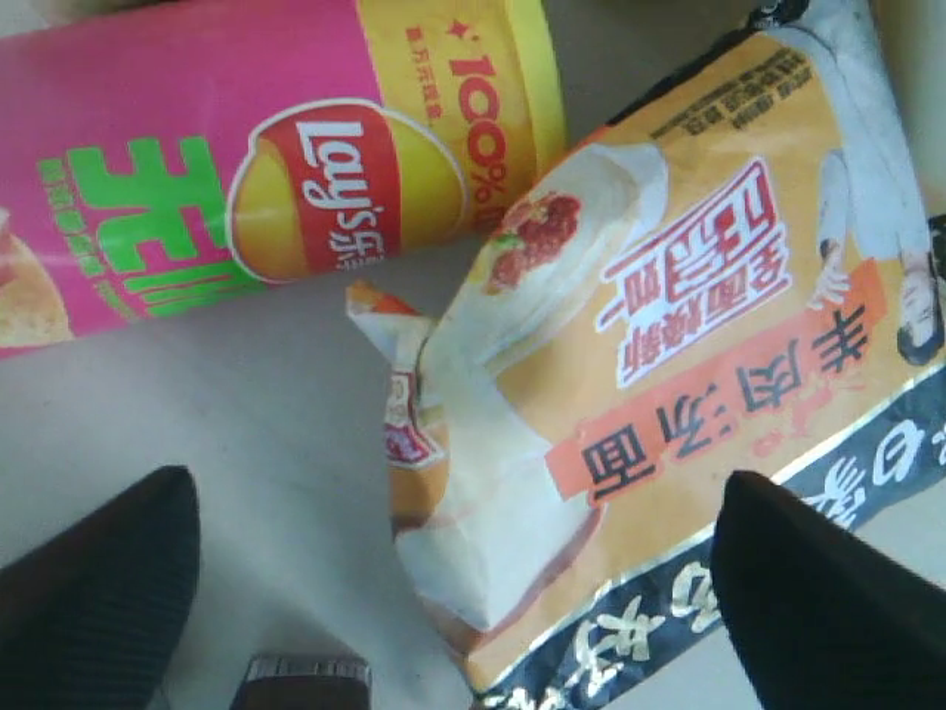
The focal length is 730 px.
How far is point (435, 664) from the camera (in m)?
0.21
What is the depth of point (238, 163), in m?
0.14
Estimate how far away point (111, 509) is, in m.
0.10
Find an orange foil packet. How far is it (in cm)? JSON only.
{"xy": [664, 339], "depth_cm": 14.7}
